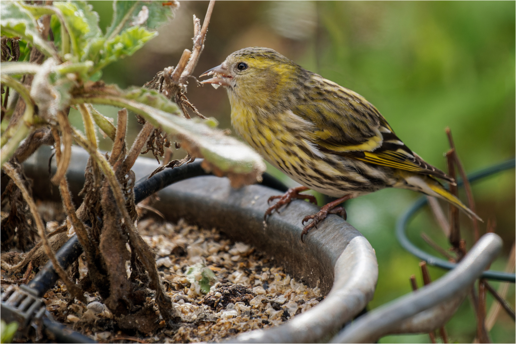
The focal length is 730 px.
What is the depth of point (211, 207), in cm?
25.2
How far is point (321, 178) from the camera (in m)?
0.27
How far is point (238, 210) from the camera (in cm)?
24.6
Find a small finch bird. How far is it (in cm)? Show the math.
Position in the image: (318, 133)
Edge pixels: (211, 69), (479, 218)
Span in pixels = sqrt((479 - 211)^2 + (218 - 69)^2) = 307 px
True span ≈ 11.8 cm
Distance from the camera = focal length * true span / span in pixels = 730 * 11.8 / 307 = 28.1 cm
